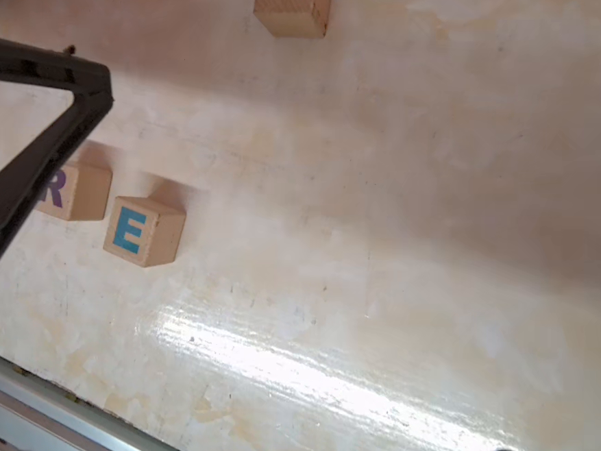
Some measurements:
Q: Which side of the cube at (142, 236) do I nudge, left or right, so it ends up farther from the middle of the image? Format: JSON
A: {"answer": "right"}
Q: Which side should I shove the cube at (142, 236) from, right or left, so it slides out of the frame across the closer side edge? Format: JSON
A: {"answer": "right"}
